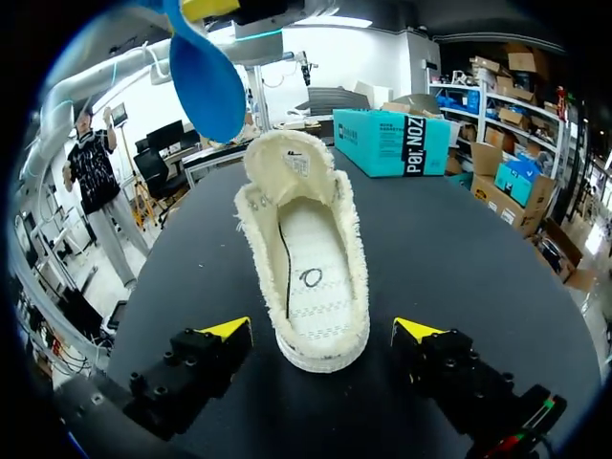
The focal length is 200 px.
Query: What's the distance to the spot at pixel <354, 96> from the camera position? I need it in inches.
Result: 94.0 inches
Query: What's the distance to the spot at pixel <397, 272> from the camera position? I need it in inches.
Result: 8.2 inches
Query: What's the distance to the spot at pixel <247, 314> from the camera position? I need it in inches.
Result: 7.1 inches
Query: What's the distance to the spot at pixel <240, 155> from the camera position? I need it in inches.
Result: 45.9 inches
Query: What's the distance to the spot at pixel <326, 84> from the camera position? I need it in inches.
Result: 89.4 inches
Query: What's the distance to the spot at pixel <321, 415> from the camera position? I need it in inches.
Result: 4.2 inches
